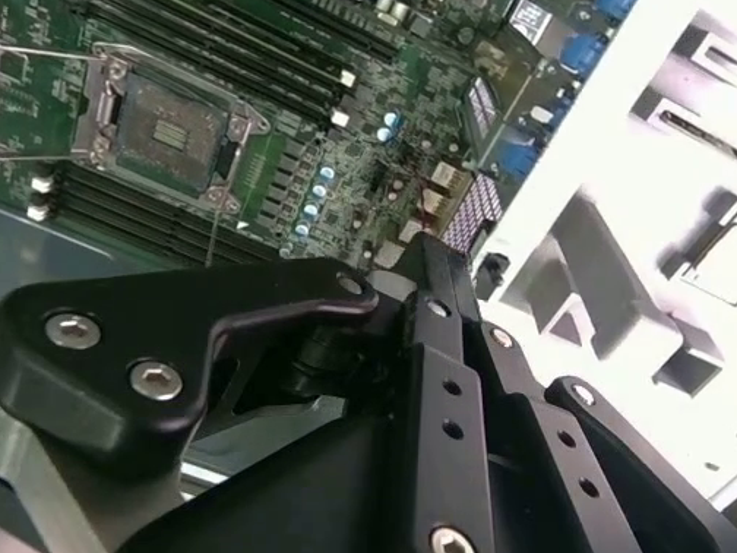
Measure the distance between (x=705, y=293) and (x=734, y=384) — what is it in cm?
11.2

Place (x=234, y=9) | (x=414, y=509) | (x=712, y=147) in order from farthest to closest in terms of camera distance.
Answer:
(x=712, y=147), (x=234, y=9), (x=414, y=509)

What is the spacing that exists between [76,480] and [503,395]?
0.07 m

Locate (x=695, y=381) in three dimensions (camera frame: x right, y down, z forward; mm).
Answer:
(225, 72, 385)

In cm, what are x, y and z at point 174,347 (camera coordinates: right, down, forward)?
(-2.6, 0.9, 7.7)

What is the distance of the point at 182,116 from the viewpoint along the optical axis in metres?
0.34

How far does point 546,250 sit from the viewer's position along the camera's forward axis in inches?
14.98

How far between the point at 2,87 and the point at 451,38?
0.26m

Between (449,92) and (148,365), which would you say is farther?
(449,92)

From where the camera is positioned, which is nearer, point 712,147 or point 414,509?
point 414,509

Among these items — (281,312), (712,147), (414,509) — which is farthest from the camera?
(712,147)

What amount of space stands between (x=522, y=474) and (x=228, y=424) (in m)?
0.05

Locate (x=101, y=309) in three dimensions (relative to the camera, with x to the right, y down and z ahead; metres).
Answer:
(-0.035, 0.004, 0.078)

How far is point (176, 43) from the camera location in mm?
320

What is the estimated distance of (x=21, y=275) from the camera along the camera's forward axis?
34.8cm

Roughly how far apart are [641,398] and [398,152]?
0.28 metres

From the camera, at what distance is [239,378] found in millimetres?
96

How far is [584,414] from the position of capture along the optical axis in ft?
0.35

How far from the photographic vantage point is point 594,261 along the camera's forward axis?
310 mm

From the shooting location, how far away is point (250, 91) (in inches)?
13.04

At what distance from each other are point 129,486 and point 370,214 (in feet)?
1.00

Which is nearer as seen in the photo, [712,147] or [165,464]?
[165,464]

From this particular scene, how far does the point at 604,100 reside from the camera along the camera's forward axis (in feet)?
0.57
